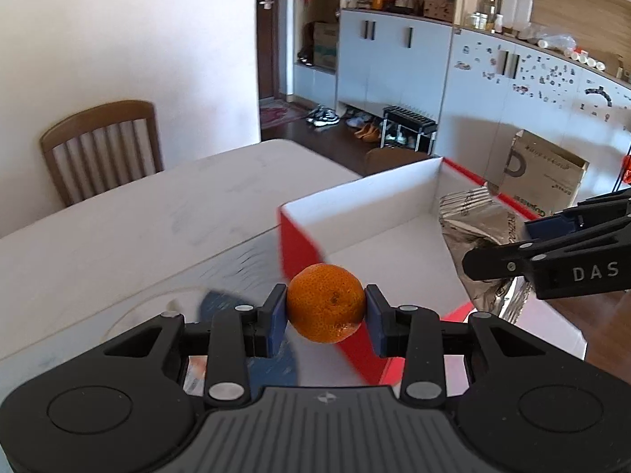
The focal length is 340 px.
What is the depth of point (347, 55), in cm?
224.3
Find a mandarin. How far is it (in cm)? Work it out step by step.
Pixel: (326, 302)
Opposite edges: (326, 264), (326, 343)
Apparent span = 343 − 264 = 79 px
Physical span ≈ 3.1 cm
Depth = focal length × physical span ÷ apparent span = 340 × 3.1 ÷ 79 = 13.3 cm
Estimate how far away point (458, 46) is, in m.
1.624
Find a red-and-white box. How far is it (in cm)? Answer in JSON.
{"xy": [366, 200], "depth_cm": 42.3}
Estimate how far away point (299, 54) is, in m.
2.658
